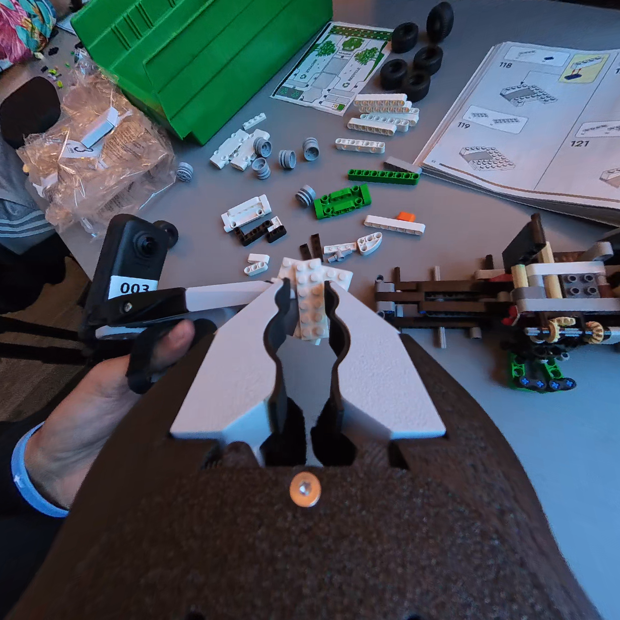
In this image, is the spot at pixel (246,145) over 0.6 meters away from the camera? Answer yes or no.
No
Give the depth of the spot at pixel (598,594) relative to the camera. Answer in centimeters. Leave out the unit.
14.9
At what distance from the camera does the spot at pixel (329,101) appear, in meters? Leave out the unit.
0.319
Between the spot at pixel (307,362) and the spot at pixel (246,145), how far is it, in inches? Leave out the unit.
10.9
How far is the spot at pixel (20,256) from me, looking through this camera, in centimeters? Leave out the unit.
72.8
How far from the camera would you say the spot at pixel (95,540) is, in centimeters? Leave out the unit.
4.6
